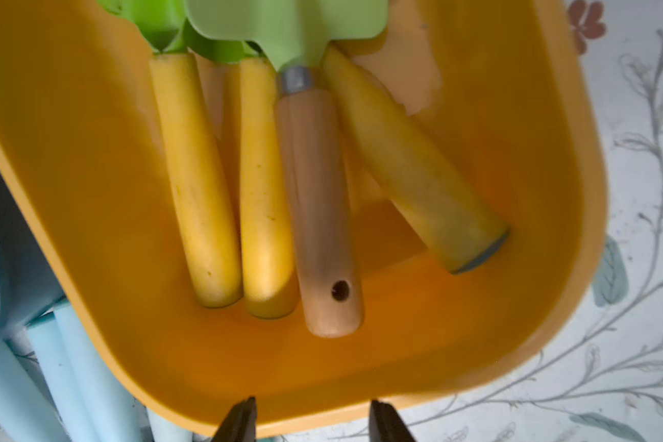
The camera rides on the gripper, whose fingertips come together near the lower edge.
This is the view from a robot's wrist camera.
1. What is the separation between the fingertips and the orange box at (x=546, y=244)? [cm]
About 7.8 cm.
